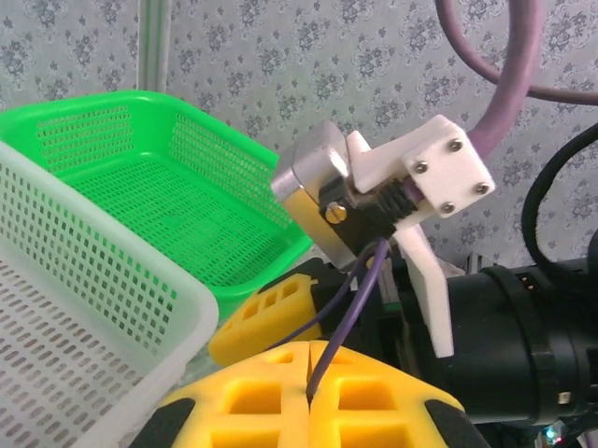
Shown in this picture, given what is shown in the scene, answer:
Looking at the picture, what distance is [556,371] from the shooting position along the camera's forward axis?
125 millimetres

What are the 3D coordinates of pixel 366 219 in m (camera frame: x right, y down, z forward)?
(0.018, -0.001, 0.103)

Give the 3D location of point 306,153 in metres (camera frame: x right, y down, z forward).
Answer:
(0.001, -0.021, 0.107)

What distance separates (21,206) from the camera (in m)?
0.359

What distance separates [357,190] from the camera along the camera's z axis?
0.104 meters

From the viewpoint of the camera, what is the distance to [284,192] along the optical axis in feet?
0.348

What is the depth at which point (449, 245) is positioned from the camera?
686 millimetres

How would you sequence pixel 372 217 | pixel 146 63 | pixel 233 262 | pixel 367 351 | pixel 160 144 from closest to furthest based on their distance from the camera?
pixel 372 217, pixel 367 351, pixel 233 262, pixel 160 144, pixel 146 63

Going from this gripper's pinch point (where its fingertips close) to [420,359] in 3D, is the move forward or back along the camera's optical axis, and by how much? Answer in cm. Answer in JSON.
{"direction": "forward", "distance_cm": 3.6}

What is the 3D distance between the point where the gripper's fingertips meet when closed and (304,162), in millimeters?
54

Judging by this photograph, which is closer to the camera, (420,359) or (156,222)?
(420,359)

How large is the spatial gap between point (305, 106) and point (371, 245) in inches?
23.96

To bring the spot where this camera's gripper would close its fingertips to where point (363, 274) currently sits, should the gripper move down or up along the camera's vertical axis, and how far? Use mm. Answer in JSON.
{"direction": "up", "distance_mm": 20}

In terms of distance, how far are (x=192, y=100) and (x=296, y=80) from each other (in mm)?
246

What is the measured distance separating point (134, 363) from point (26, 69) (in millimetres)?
489

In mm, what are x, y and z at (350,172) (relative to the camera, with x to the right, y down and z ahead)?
(13, -15, 105)

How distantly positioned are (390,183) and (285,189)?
1.16 inches

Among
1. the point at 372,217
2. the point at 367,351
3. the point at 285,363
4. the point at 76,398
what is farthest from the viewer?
the point at 76,398

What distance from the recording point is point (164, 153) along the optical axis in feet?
1.943

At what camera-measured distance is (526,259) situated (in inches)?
25.18

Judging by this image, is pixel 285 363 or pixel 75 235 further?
pixel 75 235

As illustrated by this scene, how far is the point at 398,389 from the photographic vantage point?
2.64 inches

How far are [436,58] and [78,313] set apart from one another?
1.892 feet

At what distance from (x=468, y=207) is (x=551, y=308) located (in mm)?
546

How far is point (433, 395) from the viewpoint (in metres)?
0.065

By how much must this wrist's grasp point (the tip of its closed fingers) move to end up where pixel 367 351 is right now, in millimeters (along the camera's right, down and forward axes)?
(21, 9, 35)
